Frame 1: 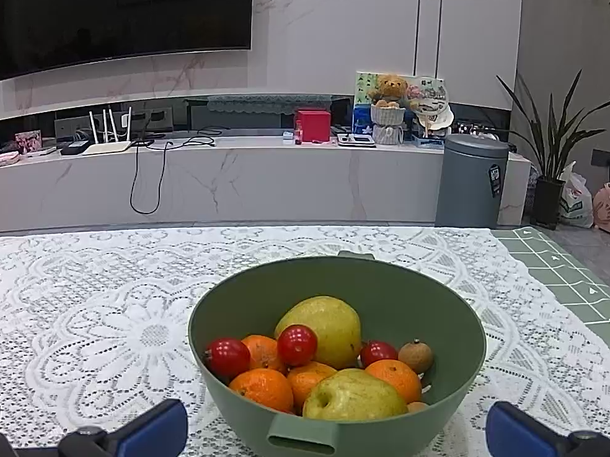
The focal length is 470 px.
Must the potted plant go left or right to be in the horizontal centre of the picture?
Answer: left
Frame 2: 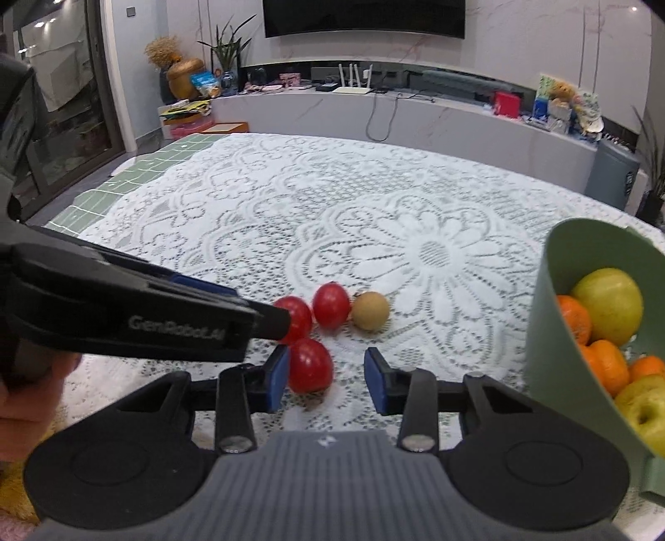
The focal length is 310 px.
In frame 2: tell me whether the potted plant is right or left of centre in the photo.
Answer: left
